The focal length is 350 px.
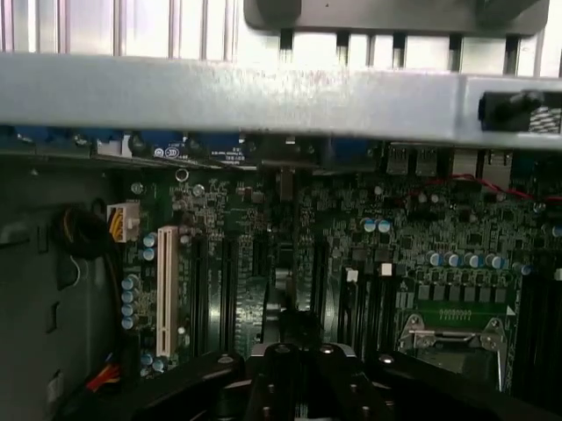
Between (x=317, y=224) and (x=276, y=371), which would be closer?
(x=276, y=371)

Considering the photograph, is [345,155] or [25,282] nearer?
[345,155]

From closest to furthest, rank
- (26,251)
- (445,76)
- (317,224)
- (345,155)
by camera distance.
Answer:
(445,76)
(345,155)
(26,251)
(317,224)

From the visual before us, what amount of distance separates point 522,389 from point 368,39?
0.880 feet

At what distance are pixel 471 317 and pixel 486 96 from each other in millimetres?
202

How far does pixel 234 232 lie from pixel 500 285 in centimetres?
18.4

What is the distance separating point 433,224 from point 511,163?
58 mm

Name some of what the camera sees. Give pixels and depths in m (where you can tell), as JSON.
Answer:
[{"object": "card", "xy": [286, 289]}, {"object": "motherboard", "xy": [352, 255], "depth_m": 0.231}]

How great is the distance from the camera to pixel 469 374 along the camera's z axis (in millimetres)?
238

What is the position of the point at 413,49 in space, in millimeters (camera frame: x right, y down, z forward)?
(94, -117, 242)

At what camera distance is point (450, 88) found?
0.080m

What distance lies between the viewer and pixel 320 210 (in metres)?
0.232

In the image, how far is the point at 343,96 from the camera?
0.261 ft

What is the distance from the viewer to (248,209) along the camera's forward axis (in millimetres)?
232

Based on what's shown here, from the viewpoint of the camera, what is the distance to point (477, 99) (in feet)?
0.262

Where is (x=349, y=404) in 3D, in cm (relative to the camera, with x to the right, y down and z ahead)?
(1.6, 4.3, 7.7)

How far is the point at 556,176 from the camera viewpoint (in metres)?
0.228

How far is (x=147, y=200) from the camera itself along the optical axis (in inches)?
9.15
